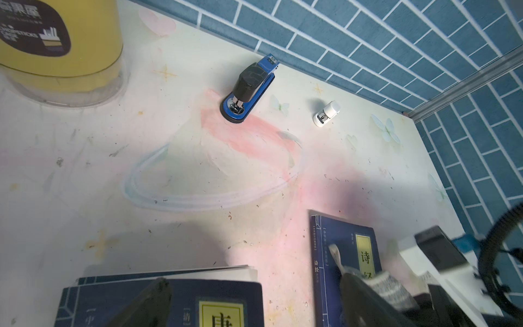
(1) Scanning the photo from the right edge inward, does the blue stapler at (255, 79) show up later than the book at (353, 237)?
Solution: yes
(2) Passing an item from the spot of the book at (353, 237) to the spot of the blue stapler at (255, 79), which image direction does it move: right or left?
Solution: left
